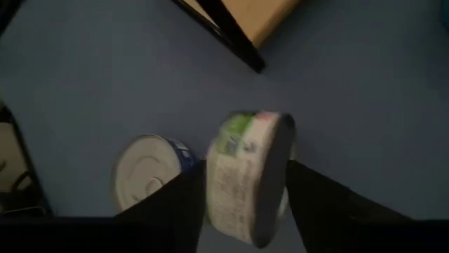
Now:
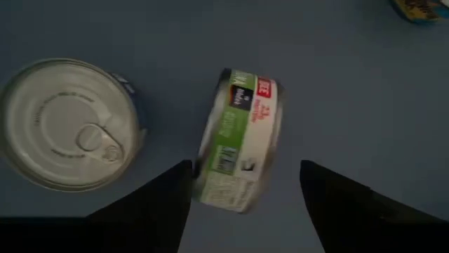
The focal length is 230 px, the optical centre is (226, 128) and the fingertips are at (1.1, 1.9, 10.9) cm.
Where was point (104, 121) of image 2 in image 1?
[163, 176]
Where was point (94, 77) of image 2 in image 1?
[161, 145]
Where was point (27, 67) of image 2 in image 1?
[127, 144]
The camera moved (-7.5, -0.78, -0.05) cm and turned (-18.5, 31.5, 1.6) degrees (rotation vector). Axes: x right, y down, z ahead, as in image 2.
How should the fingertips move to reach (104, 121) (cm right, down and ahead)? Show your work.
Match in image 1: (163, 176)
Lens distortion: small
Corrected for the turn = (163, 176) rotated by (18.5, -31.5, -1.6) degrees = (-15, 107)
Shift in x = -15 − 104 = -119 px
Pixels from centre = -15 − 226 = -241 px
Depth = (focal length × move right − pixels from centre × move ahead) / shift = (230 × (-7.5) − (-241) × (-0.05)) / (-119) = (-1725 − 12.05) / (-119) = -1737.05 / (-119) = 14.6 cm
Right of the camera = (x − centre x) × depth / focal length = (104 − 226) × 14.6 / 230 = -7.7 cm
Down from the camera = (y − centre y) × depth / focal length = (121 − 128) × 14.6 / 230 = -0.4 cm
Offset = (right, down, depth) − fingertips = (-7.7, -0.4, 14.6) − (1.1, 1.9, 10.9) = (-8.8, -2.3, 3.7) cm
Is that point where the fingertips would close? no
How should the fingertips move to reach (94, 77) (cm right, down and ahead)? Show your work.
Match in image 1: (161, 145)
Lens distortion: small
Corrected for the turn = (161, 145) rotated by (18.5, -31.5, -1.6) degrees = (-31, 63)
Shift in x = -31 − 94 = -125 px
Pixels from centre = -31 − 226 = -257 px
Depth = (focal length × move right − pixels from centre × move ahead) / shift = (230 × (-7.5) − (-257) × (-0.05)) / (-125) = (-1725 − 12.85) / (-125) = -1737.85 / (-125) = 13.9 cm
Right of the camera = (x − centre x) × depth / focal length = (94 − 226) × 13.9 / 230 = -8.0 cm
Down from the camera = (y − centre y) × depth / focal length = (77 − 128) × 13.9 / 230 = -3.1 cm
Offset = (right, down, depth) − fingertips = (-8.0, -3.1, 13.9) − (1.1, 1.9, 10.9) = (-9.1, -5.0, 3.0) cm
Is that point where the fingertips would close? no
